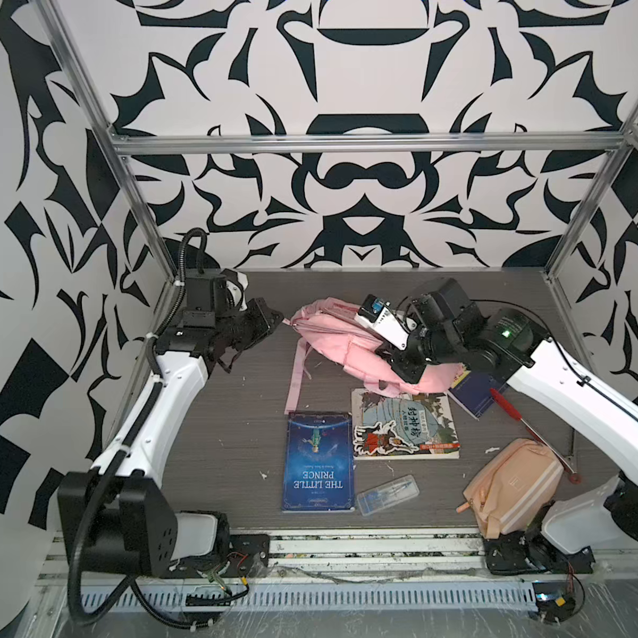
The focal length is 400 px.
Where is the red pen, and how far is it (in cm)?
(574, 477), 84.0 cm
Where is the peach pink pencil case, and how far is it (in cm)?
(507, 483), 82.9 cm
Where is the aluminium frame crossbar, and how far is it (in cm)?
(119, 144), 94.7 cm
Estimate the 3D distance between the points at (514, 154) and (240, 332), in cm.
80.8
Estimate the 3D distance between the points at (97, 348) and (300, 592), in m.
0.679
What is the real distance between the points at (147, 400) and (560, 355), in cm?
49.6
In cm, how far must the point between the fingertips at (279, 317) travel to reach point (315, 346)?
12.8
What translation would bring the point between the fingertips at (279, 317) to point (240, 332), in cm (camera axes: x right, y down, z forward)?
-4.7, 2.4, -12.9
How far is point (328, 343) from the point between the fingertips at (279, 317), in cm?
15.0
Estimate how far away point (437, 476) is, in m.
0.852
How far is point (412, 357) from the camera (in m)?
0.613
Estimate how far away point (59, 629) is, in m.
0.687
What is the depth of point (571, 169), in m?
1.037
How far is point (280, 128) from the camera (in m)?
0.948
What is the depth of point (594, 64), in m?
0.847
